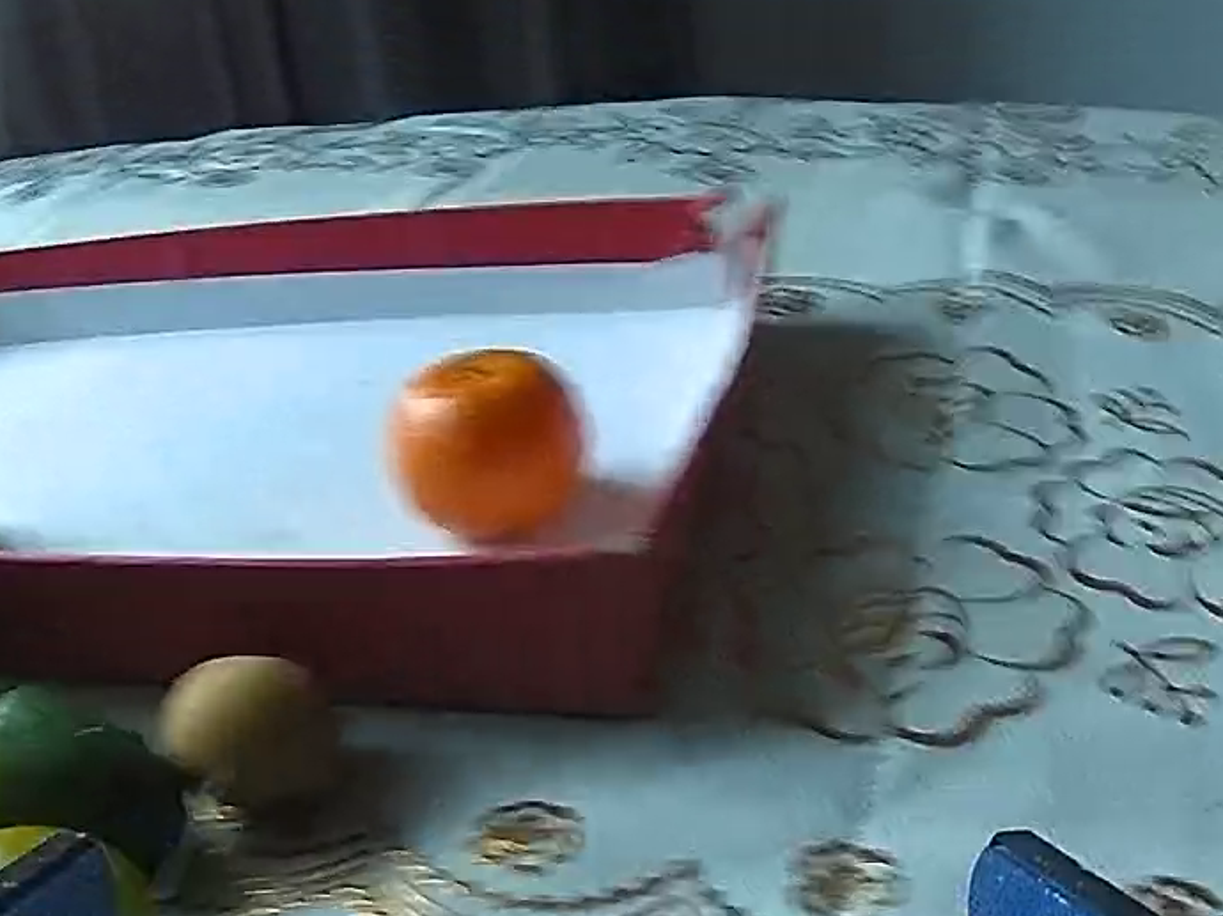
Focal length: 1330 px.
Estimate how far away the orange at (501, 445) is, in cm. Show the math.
Physical span ~ 4.1 cm
Opposite edges: (389, 445), (582, 445)
Span in the image = 582 - 389 = 193 px
Distance = focal length * physical span / span in the image = 1330 * 4.1 / 193 = 28.3 cm
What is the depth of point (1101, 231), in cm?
41.8
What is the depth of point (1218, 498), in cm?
26.9
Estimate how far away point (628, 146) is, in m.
0.556
